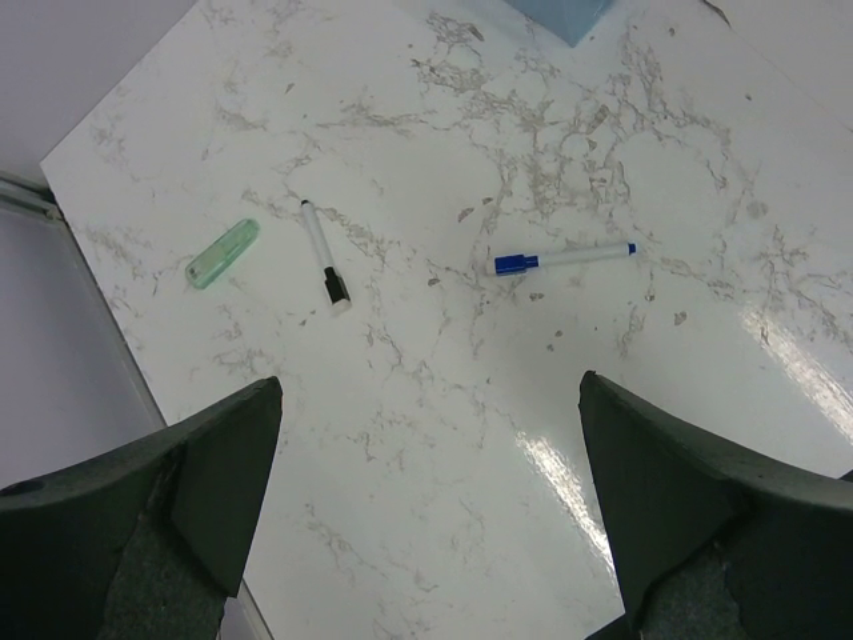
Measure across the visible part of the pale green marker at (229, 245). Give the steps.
Physical span ≈ 8.6 cm
Edge pixels: (189, 282), (257, 222)
Span in the image = sqrt((257 - 189)^2 + (282 - 222)^2) = 91 px
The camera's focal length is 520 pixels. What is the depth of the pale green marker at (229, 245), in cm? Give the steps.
Distance = focal length * physical span / span in the image = 520 * 8.6 / 91 = 49.1 cm
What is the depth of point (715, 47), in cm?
39.0
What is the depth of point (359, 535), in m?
0.426
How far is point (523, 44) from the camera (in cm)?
43.8
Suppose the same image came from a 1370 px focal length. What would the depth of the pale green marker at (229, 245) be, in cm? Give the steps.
Distance = focal length * physical span / span in the image = 1370 * 8.6 / 91 = 129.5 cm
